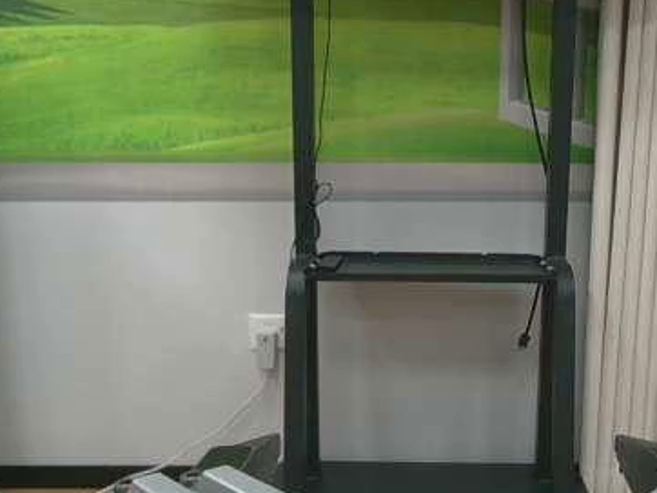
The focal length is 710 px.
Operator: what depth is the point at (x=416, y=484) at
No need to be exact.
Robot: roughly 1.50 metres
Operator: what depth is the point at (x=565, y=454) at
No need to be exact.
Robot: roughly 1.29 metres
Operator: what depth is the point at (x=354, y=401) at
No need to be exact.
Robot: roughly 1.65 metres
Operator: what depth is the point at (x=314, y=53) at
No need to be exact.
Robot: roughly 1.53 metres
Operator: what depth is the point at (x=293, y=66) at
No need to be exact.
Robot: roughly 1.43 metres
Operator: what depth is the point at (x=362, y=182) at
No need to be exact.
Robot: roughly 1.57 metres
